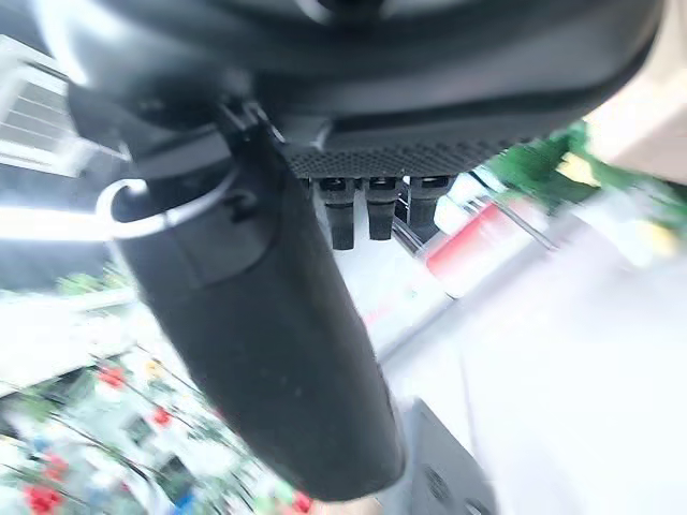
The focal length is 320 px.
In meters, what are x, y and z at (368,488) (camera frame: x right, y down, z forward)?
(0.010, 0.074, 0.109)

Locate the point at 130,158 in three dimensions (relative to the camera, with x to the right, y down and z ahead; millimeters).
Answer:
(-36, -19, 55)

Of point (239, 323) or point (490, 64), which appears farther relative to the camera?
point (239, 323)

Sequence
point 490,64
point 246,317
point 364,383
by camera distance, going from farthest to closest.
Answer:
point 364,383 → point 246,317 → point 490,64

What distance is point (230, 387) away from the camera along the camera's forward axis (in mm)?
77

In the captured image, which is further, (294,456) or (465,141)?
(294,456)

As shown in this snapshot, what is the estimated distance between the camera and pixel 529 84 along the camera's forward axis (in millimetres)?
44

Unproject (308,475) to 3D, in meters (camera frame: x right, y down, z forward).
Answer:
(-0.009, 0.063, 0.099)

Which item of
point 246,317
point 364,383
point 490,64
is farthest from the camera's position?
point 364,383

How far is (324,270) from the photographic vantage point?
7.7 cm

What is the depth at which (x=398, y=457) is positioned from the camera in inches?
4.45

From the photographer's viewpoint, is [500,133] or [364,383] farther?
[364,383]

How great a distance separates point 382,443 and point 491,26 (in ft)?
0.349

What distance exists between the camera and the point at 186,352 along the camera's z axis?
72 millimetres

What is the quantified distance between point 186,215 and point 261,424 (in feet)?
0.190

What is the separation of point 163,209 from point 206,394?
46 mm

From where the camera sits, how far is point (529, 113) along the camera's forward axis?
49 millimetres

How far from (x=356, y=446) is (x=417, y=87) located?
9.4cm

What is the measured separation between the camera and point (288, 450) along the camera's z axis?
92 millimetres

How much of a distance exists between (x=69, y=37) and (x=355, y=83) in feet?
0.133

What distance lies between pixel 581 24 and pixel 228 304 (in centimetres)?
6.9

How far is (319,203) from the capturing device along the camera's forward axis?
14.1 cm

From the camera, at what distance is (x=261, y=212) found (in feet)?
0.204
